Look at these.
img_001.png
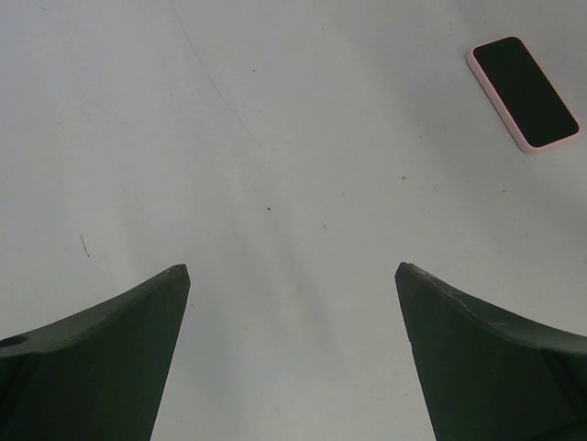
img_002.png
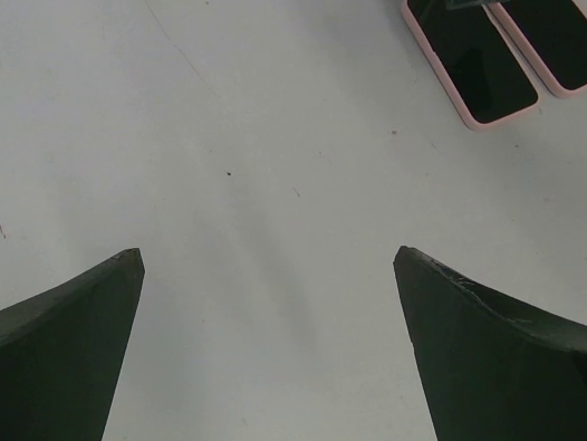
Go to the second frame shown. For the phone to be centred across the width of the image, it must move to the left.
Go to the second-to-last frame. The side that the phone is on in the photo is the right.
